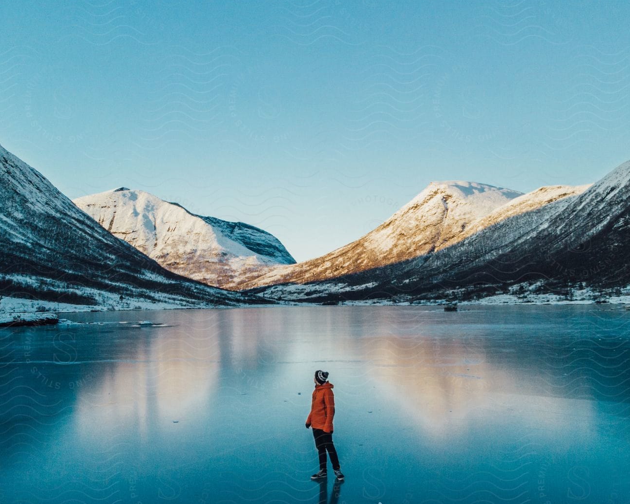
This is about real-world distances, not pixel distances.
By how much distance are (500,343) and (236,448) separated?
26.0 meters

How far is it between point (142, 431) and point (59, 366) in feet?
47.1

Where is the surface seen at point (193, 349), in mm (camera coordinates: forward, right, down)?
(32255, -7774, 6360)

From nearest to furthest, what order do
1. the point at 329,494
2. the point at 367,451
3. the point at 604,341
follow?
the point at 329,494, the point at 367,451, the point at 604,341

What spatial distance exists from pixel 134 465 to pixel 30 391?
10.4 metres

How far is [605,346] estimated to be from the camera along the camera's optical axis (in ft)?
95.9

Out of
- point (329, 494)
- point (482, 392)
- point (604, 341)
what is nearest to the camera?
point (329, 494)

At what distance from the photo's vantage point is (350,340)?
129ft

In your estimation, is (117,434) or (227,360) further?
(227,360)

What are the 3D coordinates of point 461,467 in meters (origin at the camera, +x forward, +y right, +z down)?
(9.26, 2.76, 4.07)

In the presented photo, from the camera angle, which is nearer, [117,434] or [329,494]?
[329,494]

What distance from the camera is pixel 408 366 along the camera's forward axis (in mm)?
23290

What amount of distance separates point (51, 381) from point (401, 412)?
547 inches

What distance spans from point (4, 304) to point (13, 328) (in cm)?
3465

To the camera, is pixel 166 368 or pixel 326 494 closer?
pixel 326 494

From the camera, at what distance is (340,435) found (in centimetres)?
1204

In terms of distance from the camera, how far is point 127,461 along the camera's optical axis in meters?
9.87

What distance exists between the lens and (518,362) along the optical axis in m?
23.1

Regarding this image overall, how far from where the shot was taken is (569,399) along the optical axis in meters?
15.1

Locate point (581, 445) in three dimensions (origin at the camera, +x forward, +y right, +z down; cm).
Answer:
(1055, 572, 418)

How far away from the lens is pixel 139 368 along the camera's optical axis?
23055mm

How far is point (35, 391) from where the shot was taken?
17.7m

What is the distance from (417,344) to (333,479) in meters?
25.8
